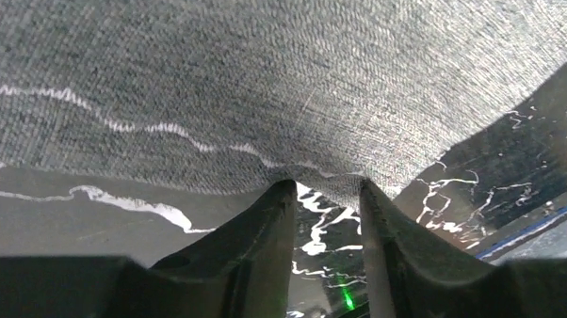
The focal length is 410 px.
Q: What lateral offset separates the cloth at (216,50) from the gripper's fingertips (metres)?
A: 0.024 to the left
